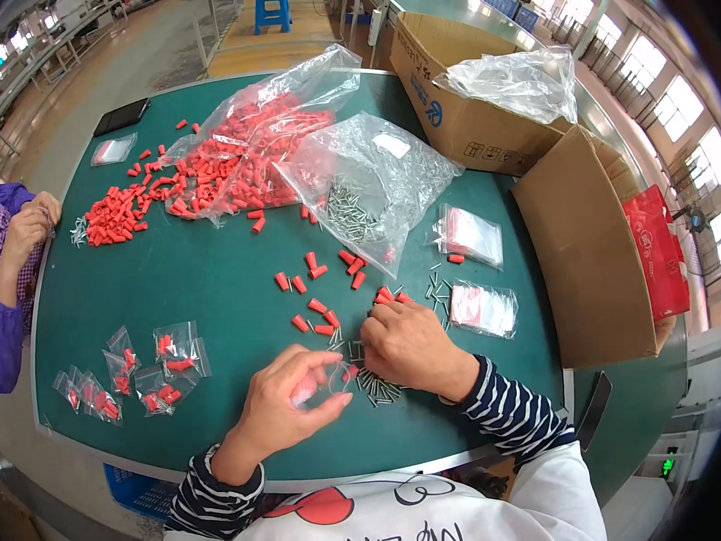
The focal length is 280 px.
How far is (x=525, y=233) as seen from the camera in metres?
0.446

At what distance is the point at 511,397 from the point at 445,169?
34.9 cm

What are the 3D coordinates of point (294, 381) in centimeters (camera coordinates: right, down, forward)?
(-5.7, 10.0, 22.9)

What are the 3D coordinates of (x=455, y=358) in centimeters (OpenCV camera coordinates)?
(9.9, 8.9, 26.2)

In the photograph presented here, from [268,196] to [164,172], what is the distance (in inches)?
8.60

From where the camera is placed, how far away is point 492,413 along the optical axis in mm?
244

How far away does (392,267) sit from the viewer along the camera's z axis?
13.30 inches

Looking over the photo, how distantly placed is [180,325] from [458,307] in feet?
1.224

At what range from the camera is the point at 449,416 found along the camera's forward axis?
1.034 feet

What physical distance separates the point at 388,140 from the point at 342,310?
258 mm

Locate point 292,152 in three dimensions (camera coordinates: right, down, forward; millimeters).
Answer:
(-92, -169, 360)

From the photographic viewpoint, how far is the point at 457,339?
0.363 meters

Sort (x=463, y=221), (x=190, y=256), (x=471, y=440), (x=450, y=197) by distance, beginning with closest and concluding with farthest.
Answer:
(x=471, y=440) < (x=190, y=256) < (x=463, y=221) < (x=450, y=197)

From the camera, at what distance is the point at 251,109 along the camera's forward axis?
384mm

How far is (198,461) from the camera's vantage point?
0.210 meters

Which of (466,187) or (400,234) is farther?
(466,187)

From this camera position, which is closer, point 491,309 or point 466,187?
point 491,309

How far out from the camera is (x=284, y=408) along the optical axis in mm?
216

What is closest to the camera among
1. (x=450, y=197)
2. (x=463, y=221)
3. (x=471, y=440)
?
(x=471, y=440)

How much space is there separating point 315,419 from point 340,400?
0.105 ft

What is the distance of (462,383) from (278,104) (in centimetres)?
50.0

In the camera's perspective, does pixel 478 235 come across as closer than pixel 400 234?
No

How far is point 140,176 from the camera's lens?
0.360 metres
